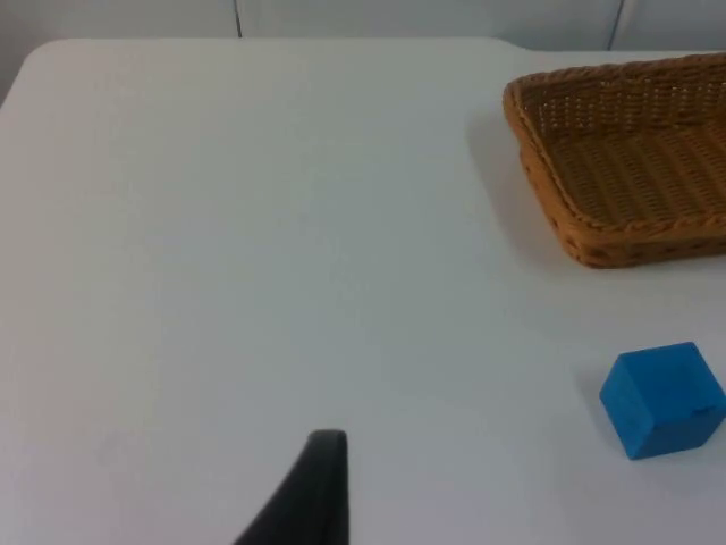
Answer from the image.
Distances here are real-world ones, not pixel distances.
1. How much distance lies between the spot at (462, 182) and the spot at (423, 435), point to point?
About 245 mm.
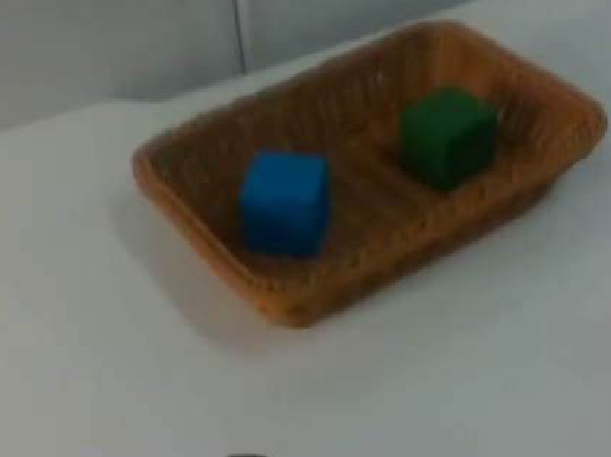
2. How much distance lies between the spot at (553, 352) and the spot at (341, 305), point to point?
About 133 mm.
